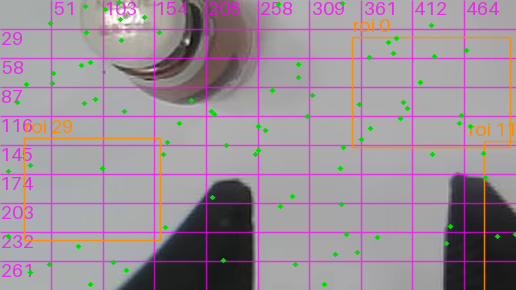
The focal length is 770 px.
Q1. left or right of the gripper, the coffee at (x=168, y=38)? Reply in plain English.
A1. To bring the tool in line with the coffee at (x=168, y=38), nudge it left.

